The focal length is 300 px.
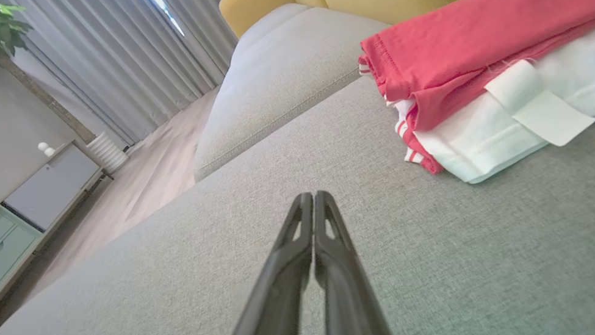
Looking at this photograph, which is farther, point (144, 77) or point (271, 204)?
point (144, 77)

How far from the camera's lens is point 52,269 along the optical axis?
1.910m

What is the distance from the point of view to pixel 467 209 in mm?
164

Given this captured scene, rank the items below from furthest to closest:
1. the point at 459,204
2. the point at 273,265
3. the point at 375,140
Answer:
1. the point at 375,140
2. the point at 459,204
3. the point at 273,265

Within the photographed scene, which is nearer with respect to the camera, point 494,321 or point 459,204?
point 494,321

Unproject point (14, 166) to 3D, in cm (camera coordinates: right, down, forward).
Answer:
(-231.5, -0.5, 247.1)

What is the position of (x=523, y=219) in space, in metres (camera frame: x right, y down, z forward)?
(0.114, 0.026, 0.144)

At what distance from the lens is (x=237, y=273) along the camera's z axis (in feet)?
0.742

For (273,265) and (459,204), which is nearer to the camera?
(273,265)

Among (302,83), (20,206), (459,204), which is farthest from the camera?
(20,206)

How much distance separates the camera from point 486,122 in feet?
0.583

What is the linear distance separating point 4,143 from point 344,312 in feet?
11.354

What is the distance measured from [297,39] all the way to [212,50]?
2.954 meters

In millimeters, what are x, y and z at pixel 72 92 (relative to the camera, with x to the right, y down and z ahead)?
(-2588, -865, 3534)

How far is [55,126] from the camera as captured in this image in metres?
3.062

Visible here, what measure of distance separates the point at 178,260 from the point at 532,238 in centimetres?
27.7

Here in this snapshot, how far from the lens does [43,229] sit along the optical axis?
6.846 feet

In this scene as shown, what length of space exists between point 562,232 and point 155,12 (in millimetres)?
3897

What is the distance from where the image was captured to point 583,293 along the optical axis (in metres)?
0.111

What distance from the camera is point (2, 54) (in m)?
2.679

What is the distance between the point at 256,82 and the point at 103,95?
11.899 feet

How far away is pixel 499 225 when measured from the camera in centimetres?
14.9

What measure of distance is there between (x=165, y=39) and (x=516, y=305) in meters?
3.909
